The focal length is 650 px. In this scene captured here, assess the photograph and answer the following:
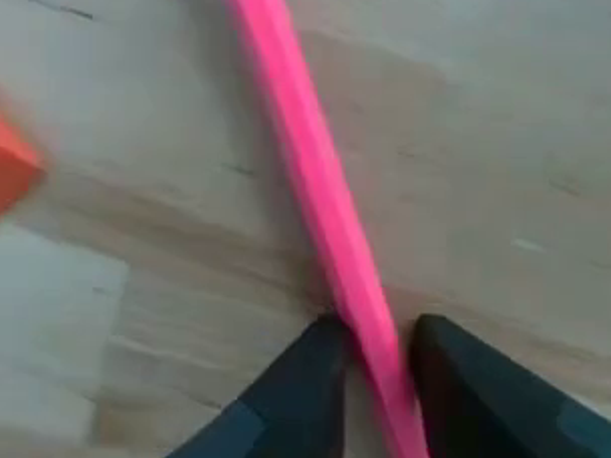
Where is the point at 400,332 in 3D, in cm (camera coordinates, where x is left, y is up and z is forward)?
(-1.5, -1.6, 10.3)

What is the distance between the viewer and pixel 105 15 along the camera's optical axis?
0.092m

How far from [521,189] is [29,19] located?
7.6 centimetres

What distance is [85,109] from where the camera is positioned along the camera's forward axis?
9.5cm

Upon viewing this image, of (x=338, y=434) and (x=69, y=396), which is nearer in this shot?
(x=338, y=434)

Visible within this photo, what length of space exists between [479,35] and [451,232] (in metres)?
0.029

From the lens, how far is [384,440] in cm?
10.7

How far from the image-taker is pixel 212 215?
99mm

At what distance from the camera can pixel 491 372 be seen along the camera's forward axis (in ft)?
0.270

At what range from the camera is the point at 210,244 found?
0.327ft

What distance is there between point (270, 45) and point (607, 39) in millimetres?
49

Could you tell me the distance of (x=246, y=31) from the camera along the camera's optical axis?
9.0 cm

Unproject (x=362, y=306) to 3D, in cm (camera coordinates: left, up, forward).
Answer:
(-0.9, -1.2, 9.7)

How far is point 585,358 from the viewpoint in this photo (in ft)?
0.341

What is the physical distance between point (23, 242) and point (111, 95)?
0.026 m
